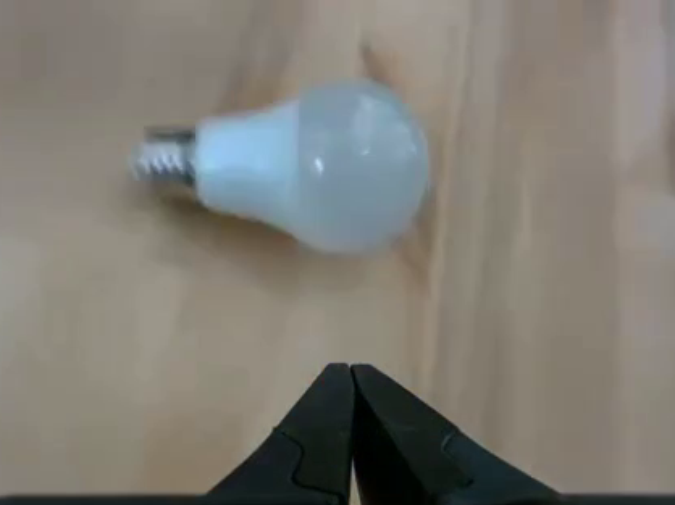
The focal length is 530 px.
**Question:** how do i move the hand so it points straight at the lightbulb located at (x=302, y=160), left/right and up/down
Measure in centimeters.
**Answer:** left by 1.1, up by 3.9

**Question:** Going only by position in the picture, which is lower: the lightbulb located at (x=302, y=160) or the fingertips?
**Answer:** the fingertips

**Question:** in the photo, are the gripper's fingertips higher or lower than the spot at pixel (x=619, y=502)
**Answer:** higher

